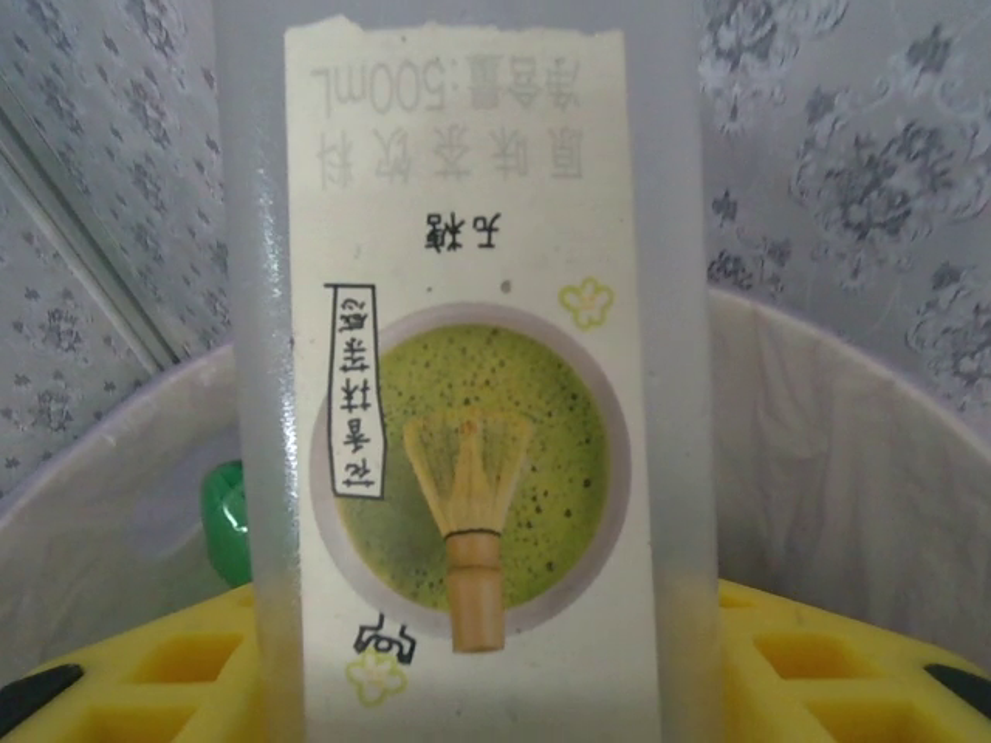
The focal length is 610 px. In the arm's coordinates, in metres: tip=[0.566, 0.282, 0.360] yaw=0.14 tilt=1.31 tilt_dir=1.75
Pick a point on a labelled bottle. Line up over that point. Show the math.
Labelled bottle: pixel (465, 386)
Spot straight below the gripper: (504, 601)
Gap right in the image: about 0.003 m
Gap up in the image: about -0.005 m (measured in the arm's xy plane; from this camera angle, the point appears above the landing spot)
Image right, in the arm's axes = (cos(yaw), sin(yaw)) = (cos(0.14), sin(0.14)) = (0.990, 0.140)
Image up, in the arm's axes = (-sin(yaw), cos(yaw)) = (-0.140, 0.990)
Move = gap right * image right + gap up * image up = 0.003 * (0.990, 0.140) + (-0.005) * (-0.140, 0.990) = (0.004, -0.005) m
Target = tip + move = (0.566, 0.282) + (0.004, -0.005) = (0.570, 0.277) m
Length of the move = sqrt(0.004^2 + (-0.005)^2) = 0.006 m
Already lined up (within 0.02 m)? 0.006 < 0.02, so yes
